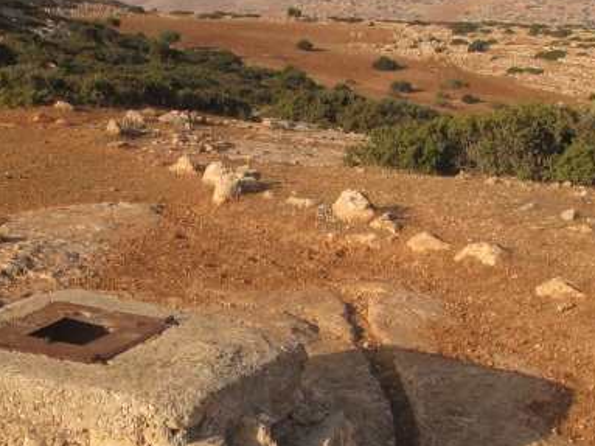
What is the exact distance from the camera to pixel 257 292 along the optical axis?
6453 mm

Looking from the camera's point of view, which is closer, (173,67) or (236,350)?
(236,350)

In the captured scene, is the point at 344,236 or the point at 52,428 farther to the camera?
the point at 344,236

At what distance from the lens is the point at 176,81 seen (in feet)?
66.4

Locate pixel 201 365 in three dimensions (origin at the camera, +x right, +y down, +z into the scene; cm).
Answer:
(-43, 63, 341)

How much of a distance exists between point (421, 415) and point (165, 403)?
6.64 ft

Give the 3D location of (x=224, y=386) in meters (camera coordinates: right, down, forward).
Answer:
(-0.31, 0.70, 3.31)

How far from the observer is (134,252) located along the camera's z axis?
731 cm

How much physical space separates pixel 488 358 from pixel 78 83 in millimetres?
12499

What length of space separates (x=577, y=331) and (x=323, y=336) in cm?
189

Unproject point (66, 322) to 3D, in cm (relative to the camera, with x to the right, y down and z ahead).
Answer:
(-121, 52, 399)

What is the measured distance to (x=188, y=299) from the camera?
6200 millimetres

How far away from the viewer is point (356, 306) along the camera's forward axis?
20.7 ft

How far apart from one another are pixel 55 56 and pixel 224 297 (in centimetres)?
1800

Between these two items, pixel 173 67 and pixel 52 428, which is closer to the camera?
pixel 52 428

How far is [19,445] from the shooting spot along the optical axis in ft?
10.4

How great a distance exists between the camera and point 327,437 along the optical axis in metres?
3.58

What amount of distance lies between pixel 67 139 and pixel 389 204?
5.91 meters

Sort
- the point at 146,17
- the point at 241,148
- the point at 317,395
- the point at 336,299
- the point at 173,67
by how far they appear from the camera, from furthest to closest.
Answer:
1. the point at 146,17
2. the point at 173,67
3. the point at 241,148
4. the point at 336,299
5. the point at 317,395

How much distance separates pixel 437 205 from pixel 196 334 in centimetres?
555

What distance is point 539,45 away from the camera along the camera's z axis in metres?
39.1

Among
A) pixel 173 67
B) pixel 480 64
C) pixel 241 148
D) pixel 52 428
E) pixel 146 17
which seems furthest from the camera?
pixel 146 17

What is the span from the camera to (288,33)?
44260mm
